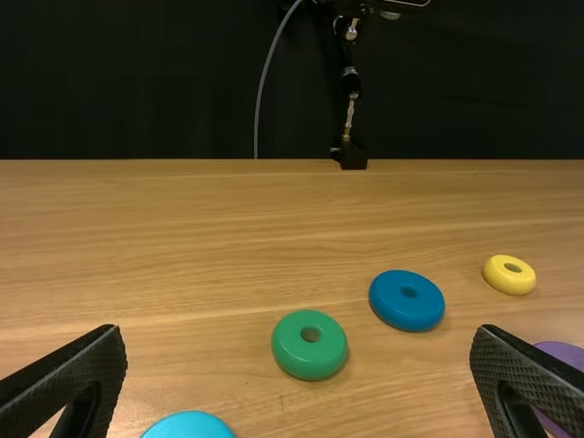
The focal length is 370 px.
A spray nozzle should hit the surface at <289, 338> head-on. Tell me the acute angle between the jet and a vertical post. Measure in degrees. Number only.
4
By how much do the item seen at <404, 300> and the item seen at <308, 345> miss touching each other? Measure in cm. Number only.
4.9
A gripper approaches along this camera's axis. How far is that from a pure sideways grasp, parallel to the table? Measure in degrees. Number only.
30
